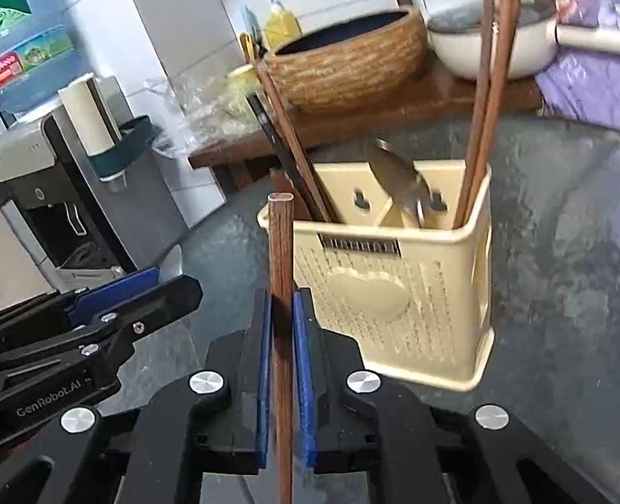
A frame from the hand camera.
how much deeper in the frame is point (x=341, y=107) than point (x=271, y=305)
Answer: Roughly 71.5 cm
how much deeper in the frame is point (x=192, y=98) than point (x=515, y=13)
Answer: Roughly 74.0 cm
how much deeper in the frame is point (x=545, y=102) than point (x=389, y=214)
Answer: Roughly 34.9 cm
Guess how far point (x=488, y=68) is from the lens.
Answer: Roughly 19.5 cm
